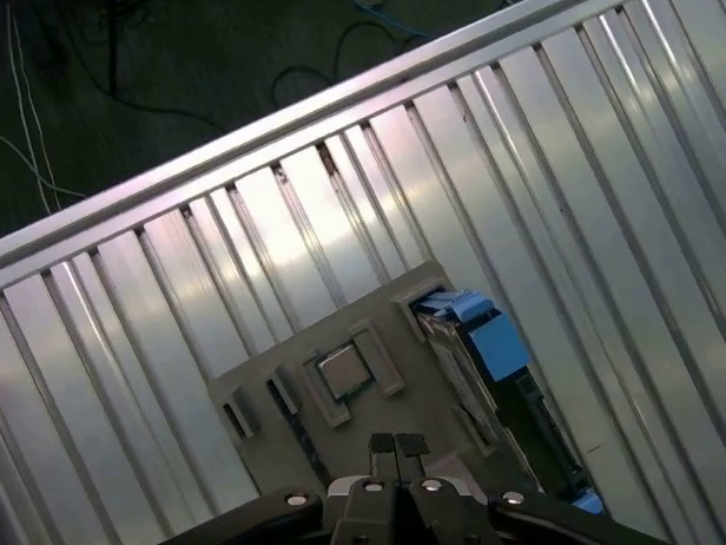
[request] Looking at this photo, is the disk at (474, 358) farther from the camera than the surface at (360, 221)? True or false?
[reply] False.
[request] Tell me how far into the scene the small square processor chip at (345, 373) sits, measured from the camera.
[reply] Around 14.0 in.
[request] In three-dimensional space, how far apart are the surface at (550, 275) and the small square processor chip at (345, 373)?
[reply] Around 7.3 in.
